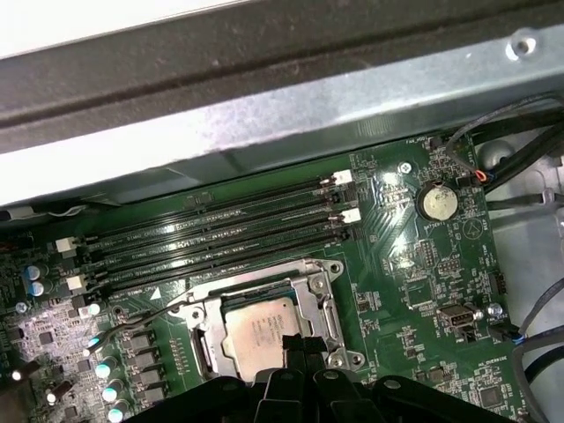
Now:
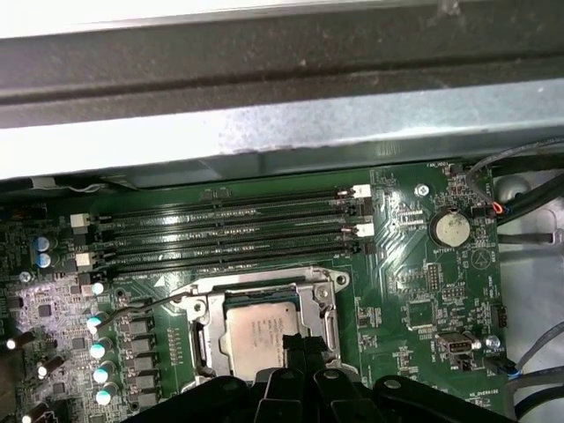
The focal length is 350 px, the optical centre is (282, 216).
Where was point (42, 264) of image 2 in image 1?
[36, 293]
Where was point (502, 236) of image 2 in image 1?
[492, 203]
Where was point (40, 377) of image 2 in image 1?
[51, 404]
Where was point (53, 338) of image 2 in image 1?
[58, 364]
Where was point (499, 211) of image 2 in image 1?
[483, 178]
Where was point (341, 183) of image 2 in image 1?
[322, 172]
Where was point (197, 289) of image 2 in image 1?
[193, 296]
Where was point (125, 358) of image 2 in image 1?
[132, 374]
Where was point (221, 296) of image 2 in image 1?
[217, 300]
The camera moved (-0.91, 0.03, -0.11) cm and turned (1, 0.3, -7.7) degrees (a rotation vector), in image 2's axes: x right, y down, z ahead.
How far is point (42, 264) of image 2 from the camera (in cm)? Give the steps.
Match in image 1: (36, 293)
Lens distortion: small
With the camera's turn undone = (36, 293) rotated by (-1, -0.3, 7.7) degrees = (24, 266)
Disparity in x = 24 - 42 = -18 px
Pixels from centre = 24 - 282 = -258 px
Depth = (focal length * move right - pixels from centre * move ahead) / disparity = (350 * (-0.91) - (-258) * (-0.11)) / (-18) = (-318.5 - 28.38) / (-18) = -346.88 / (-18) = 19.3 cm
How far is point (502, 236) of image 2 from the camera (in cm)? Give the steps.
Match in image 1: (492, 203)
Lens distortion: small
With the camera's turn undone = (492, 203) rotated by (-1, -0.3, 7.7) degrees = (489, 237)
Disparity in x = 489 - 502 = -13 px
Pixels from centre = 489 - 282 = 207 px
Depth = (focal length * move right - pixels from centre * move ahead) / disparity = (350 * (-0.91) - 207 * (-0.11)) / (-13) = (-318.5 - (-22.77)) / (-13) = -295.73 / (-13) = 22.7 cm
